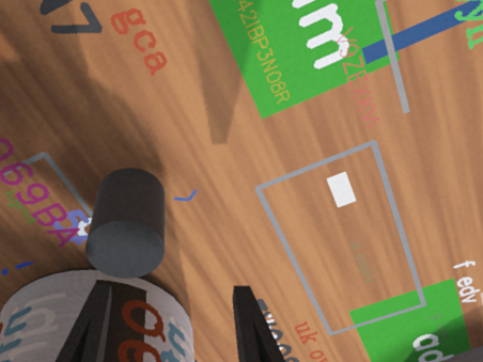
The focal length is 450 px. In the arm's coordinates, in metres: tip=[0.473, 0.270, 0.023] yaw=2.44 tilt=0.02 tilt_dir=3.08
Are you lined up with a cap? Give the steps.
Cap: pixel (127, 224)
Where the gripper would land: (171, 202)
Gap right in the picture ≈ -0.012 m
Gap up in the picture ≈ 0.012 m, after correcting for the viewing angle (in raw pixels, the point is below the landing spot)
Picture right, in the arm's axes = (cos(yaw), sin(yaw)) = (cos(2.44), sin(2.44)) = (-0.764, 0.645)
Picture up, in the arm's axes = (-sin(yaw), cos(yaw)) = (-0.645, -0.764)
Move = gap right · picture right + gap up · picture up = -0.012 · (-0.764, 0.645) + 0.012 · (-0.645, -0.764) = (0.001, -0.017) m
New position = tip + move = (0.473, 0.270) + (0.001, -0.017) = (0.474, 0.253) m
Distance to move = √(0.001² + (-0.017)²) = 0.017 m
Lined up (within 0.02 m)? 0.017 < 0.02, so yes
